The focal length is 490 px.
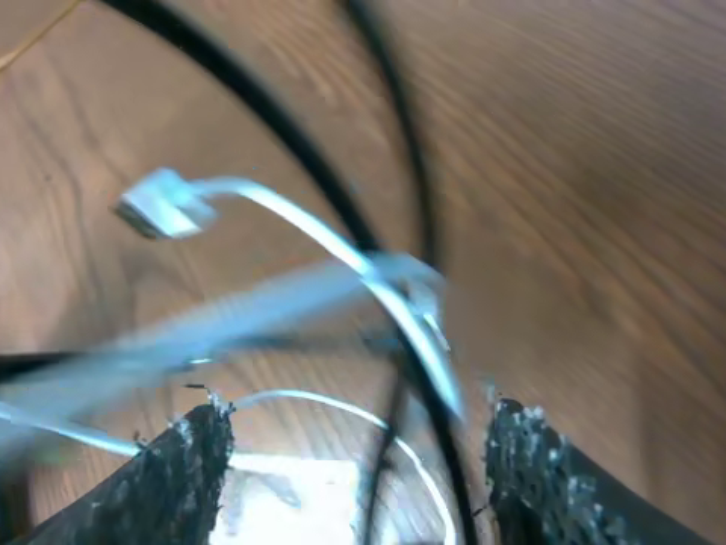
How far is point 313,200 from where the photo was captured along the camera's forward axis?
1.230 ft

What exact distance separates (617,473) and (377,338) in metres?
0.145

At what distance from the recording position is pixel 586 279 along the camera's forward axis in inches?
11.15

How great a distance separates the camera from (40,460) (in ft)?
1.172

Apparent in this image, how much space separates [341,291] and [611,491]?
27.4 centimetres

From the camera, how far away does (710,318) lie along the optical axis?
25.4 cm

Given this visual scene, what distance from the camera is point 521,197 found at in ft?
1.046

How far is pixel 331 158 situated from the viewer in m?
0.387

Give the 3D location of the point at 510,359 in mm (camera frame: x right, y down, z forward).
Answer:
(82, 49, 278)

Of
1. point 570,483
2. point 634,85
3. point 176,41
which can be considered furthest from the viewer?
point 176,41

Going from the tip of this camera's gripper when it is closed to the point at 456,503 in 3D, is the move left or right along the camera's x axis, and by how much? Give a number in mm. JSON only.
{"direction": "right", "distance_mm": 52}

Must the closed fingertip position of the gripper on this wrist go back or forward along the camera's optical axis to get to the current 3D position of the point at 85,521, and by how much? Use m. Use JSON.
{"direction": "back", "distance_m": 0.036}

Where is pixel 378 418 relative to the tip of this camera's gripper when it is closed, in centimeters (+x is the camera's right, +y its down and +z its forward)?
(1.3, 5.1, 19.3)

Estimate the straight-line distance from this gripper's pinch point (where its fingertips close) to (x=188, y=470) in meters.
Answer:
0.029

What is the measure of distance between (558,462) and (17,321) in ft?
1.636

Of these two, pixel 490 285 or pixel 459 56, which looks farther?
pixel 459 56

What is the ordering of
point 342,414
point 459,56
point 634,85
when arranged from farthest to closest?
point 459,56 → point 634,85 → point 342,414

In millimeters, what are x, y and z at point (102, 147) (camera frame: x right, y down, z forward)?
(-275, -132, 504)

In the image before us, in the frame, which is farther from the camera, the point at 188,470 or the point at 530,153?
the point at 530,153

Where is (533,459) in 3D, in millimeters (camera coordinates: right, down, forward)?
(26, 28, 75)

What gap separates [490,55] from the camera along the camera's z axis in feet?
1.241

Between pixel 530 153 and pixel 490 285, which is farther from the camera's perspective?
pixel 530 153

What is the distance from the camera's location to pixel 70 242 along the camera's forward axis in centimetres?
45.4

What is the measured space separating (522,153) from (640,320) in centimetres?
13.1

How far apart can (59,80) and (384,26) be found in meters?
0.433

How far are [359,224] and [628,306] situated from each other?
0.576 ft

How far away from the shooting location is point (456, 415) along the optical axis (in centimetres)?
27.5
